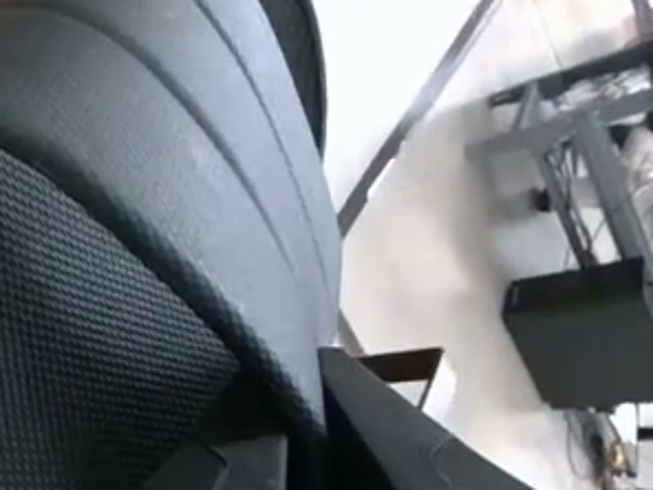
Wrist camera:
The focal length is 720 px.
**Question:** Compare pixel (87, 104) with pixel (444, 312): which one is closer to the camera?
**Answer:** Pixel (87, 104).

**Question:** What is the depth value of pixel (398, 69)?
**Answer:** Around 3.09 m.

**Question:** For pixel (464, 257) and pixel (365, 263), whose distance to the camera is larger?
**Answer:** Pixel (464, 257).

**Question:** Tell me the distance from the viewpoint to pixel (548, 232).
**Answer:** Around 4.15 m.

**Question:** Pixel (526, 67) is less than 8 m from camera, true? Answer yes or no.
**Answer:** Yes.

